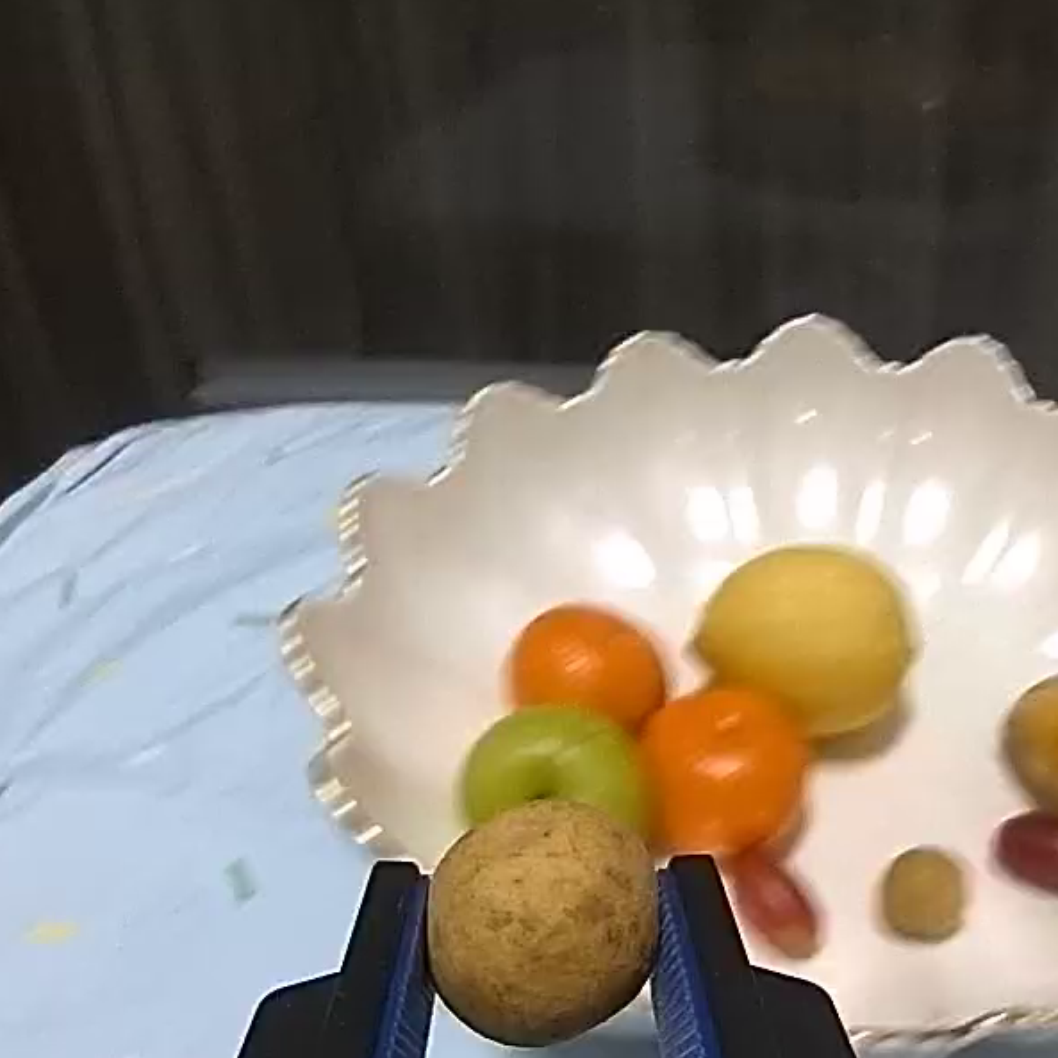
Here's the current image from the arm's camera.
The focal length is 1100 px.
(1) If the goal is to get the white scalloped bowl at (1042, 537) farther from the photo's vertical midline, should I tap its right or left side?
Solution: Left
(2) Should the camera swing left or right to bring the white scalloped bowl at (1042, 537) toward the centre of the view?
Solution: Right
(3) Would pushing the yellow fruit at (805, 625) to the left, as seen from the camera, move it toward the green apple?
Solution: Yes
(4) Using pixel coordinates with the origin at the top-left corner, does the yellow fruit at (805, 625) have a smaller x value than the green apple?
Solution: No
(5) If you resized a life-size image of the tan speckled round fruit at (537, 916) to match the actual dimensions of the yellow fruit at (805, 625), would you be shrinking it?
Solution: No
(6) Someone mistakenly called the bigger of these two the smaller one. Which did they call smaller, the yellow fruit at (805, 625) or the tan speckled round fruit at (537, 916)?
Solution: The yellow fruit
